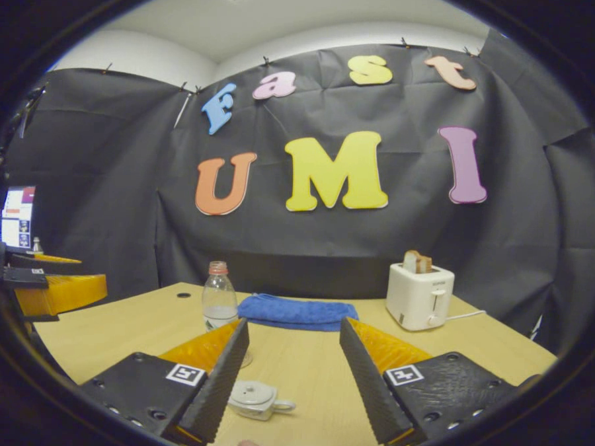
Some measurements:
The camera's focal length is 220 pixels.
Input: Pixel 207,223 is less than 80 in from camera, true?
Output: Yes.
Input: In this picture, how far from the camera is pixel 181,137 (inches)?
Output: 39.5
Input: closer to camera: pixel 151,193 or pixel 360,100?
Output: pixel 360,100
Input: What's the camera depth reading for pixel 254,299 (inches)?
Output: 24.5
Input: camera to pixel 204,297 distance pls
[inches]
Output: 12.1
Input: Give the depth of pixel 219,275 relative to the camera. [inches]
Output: 12.3
